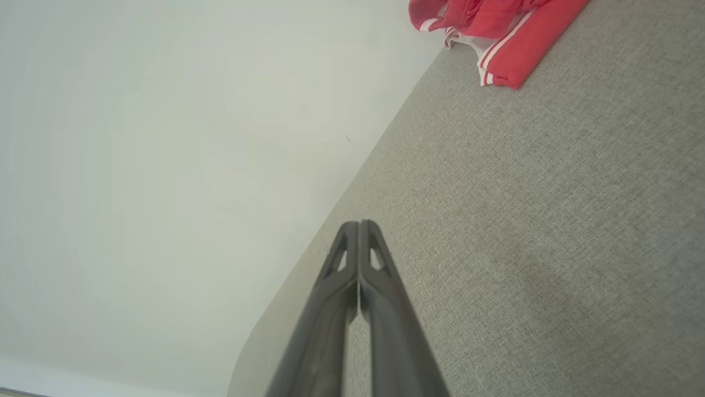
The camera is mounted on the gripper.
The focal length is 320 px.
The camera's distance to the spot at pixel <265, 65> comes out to 22.2 in.
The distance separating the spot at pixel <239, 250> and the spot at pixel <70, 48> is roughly 18.4 in.
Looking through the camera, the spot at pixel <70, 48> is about 21.0 in away.
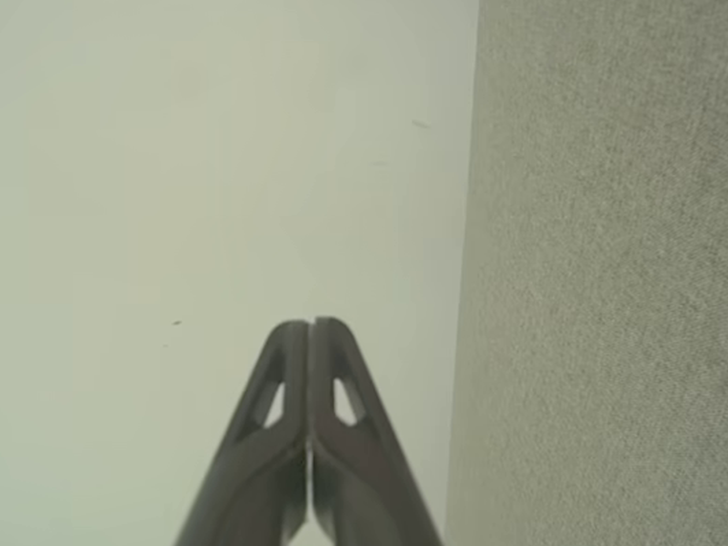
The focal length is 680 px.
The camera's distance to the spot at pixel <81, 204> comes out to 23.7 in.
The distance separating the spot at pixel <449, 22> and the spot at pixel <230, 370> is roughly 14.9 in.
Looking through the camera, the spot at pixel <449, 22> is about 22.4 in away.
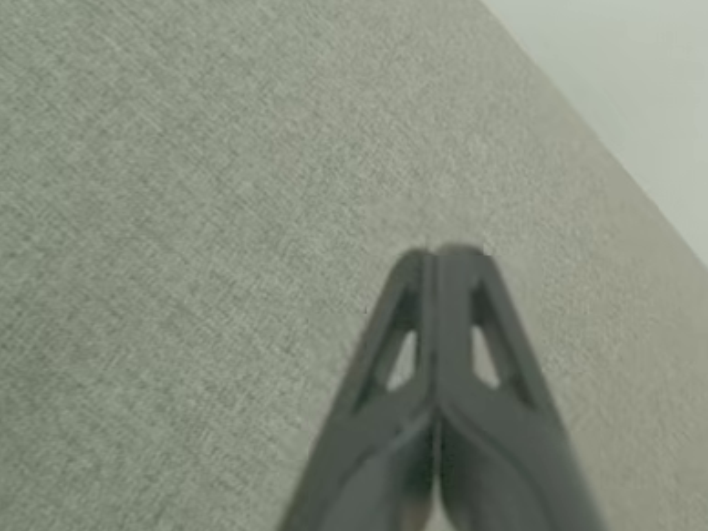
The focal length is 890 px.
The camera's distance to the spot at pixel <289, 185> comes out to 11.4 in.
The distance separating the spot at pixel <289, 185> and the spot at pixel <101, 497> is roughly 4.9 in.
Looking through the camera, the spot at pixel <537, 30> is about 24.7 in away.
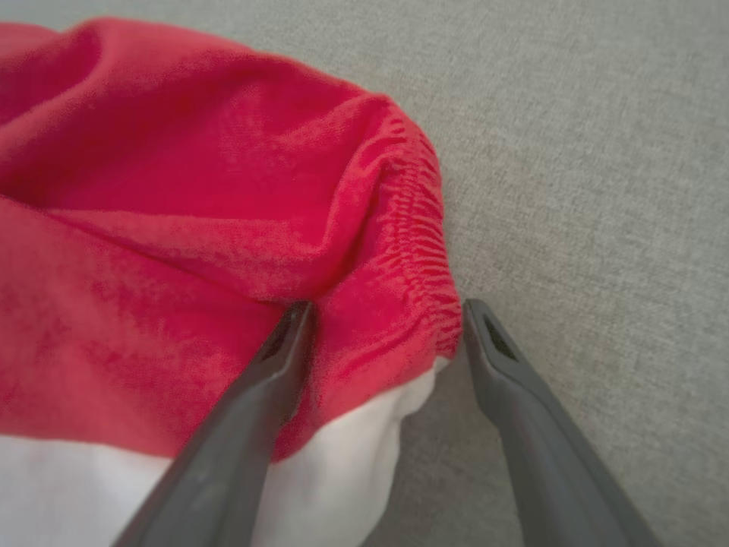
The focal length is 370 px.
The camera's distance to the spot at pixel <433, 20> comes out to 6.6 in.
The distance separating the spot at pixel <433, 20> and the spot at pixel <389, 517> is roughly 7.6 in.
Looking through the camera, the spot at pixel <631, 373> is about 3.4 in away.
